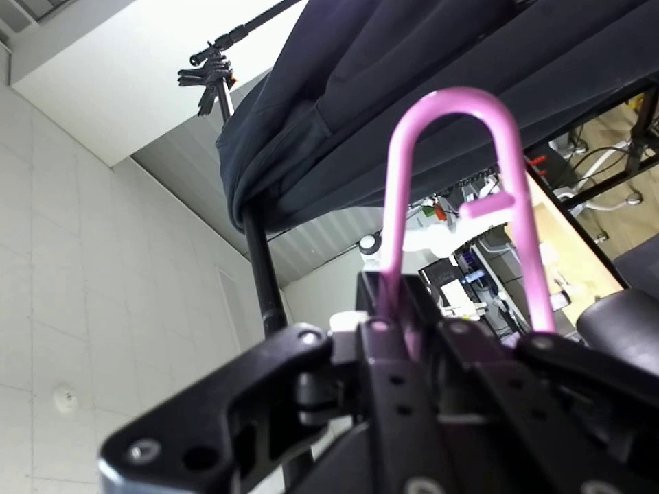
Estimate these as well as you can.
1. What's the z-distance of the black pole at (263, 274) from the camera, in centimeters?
~49.8 centimeters
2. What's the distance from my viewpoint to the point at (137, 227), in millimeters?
~3107 millimeters
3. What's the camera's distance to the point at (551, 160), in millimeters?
~2853 millimeters
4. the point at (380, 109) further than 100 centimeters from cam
No
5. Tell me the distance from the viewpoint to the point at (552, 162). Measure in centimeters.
~285.4 centimeters
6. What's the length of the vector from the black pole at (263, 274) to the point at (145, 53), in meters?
~2.611 meters
